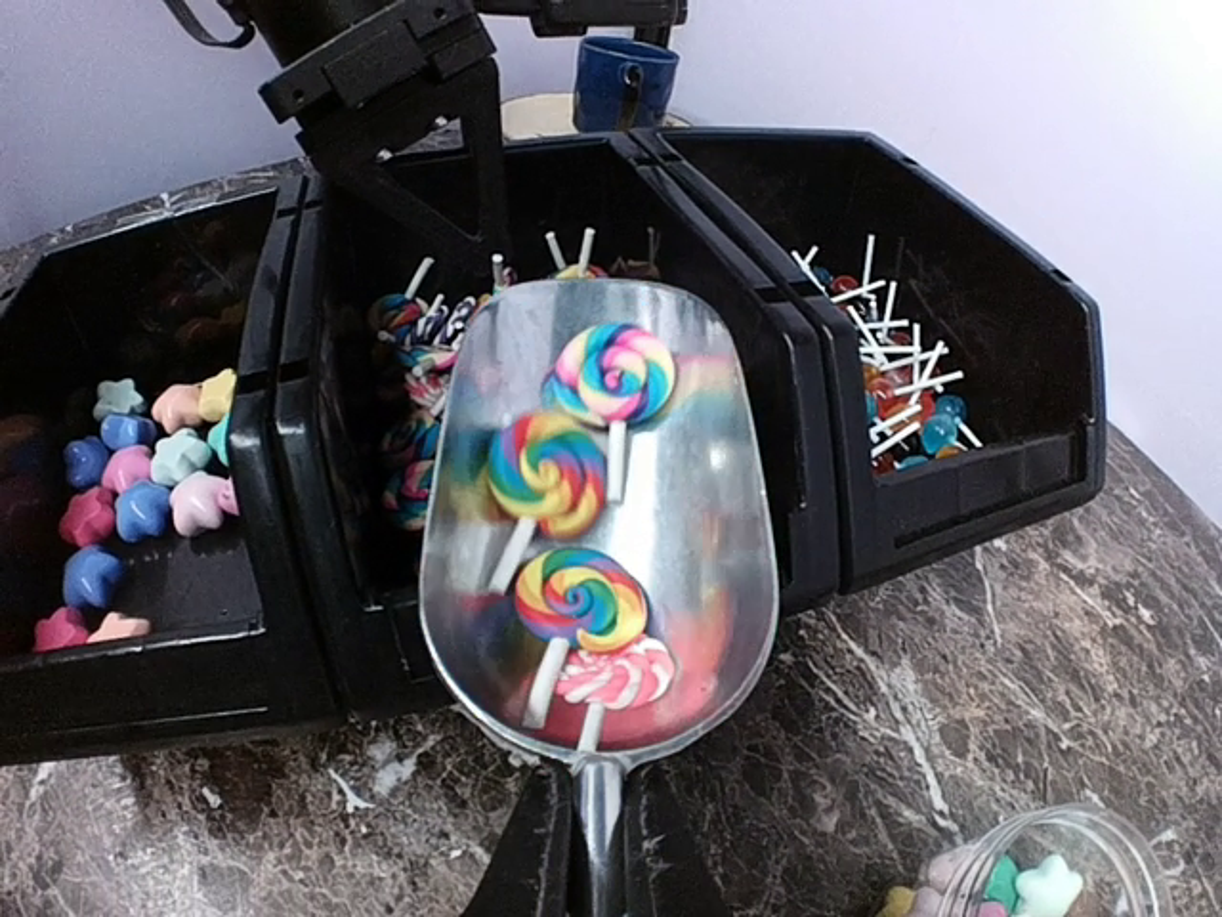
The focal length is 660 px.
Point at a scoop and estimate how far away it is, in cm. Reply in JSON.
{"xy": [690, 533], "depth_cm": 11.4}
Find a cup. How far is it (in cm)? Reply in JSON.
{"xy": [625, 77], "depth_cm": 47.2}
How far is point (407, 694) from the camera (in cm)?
13.1
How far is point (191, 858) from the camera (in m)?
0.15
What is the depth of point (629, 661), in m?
0.10
